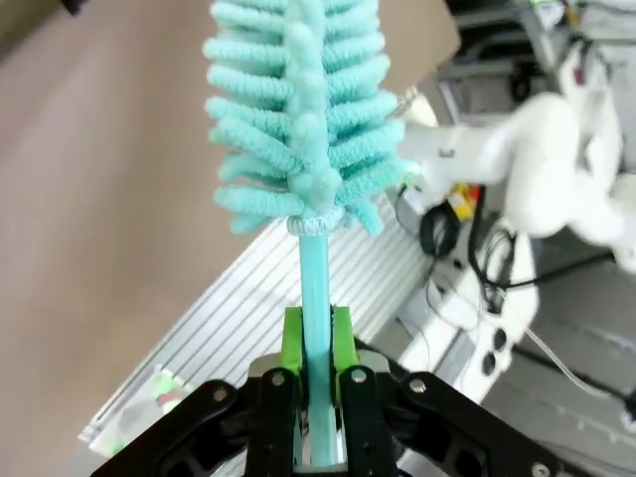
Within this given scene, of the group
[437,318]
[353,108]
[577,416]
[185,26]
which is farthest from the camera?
[577,416]

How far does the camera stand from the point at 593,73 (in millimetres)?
1458

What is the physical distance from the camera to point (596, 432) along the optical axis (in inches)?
64.22

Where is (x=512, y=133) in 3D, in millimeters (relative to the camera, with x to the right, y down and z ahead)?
(342, -195, 556)

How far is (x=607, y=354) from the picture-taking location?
1.896 m

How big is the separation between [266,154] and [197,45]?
390 millimetres

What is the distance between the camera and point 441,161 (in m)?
0.675

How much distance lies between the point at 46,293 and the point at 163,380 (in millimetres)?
315

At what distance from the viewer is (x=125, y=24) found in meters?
0.330

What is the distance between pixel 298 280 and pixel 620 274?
111.17 inches

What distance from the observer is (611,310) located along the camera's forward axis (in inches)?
80.78

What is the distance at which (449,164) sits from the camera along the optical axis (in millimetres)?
664

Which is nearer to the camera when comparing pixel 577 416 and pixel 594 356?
pixel 577 416

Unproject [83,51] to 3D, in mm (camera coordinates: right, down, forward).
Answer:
(-271, -223, 312)

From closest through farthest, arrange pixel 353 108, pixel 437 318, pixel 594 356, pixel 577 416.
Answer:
1. pixel 353 108
2. pixel 437 318
3. pixel 577 416
4. pixel 594 356

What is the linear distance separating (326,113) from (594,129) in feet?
5.923

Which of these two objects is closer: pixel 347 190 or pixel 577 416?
pixel 347 190

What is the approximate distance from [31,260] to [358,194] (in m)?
0.418

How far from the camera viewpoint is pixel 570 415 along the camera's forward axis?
1.834 m

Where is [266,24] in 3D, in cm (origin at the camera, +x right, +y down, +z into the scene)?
(-1.5, -6.4, 9.1)

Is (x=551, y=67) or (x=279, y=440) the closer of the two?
(x=279, y=440)

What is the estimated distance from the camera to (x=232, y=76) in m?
0.093

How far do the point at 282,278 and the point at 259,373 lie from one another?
58.8 cm
